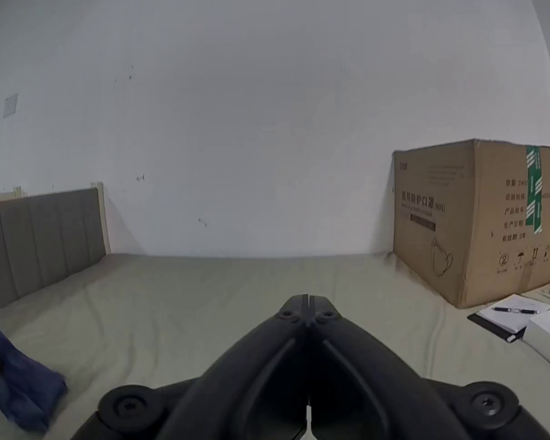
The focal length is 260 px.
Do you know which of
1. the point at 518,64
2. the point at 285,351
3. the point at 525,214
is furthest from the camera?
the point at 518,64

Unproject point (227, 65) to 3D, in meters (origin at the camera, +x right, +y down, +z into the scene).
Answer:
(-0.246, -0.727, 1.086)

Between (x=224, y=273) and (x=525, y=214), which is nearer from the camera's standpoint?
(x=525, y=214)

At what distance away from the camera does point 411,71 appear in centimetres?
102.2

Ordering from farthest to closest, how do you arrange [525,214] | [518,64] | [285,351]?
1. [518,64]
2. [525,214]
3. [285,351]

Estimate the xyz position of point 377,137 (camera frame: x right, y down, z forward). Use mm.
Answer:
(476, -384, 1106)

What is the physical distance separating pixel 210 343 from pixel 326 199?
32.15 inches

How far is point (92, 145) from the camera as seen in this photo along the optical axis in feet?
3.930

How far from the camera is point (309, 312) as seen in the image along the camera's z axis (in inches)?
3.74

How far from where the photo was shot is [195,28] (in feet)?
3.462

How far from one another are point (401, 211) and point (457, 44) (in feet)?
3.358

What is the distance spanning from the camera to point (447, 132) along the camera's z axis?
1067mm

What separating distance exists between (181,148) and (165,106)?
23.2 centimetres

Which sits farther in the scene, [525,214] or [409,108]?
[409,108]

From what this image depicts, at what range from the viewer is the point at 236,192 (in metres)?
1.196

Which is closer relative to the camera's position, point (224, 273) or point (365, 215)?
point (224, 273)

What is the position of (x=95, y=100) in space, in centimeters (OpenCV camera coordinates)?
(-104.9, -63.2, 115.1)

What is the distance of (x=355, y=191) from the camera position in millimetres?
1161

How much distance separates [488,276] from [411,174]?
20.36 inches

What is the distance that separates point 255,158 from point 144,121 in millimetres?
621

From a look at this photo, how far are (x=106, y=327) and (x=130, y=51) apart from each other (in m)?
1.342

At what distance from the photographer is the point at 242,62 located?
1.079 metres

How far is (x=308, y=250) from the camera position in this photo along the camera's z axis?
1.224 meters
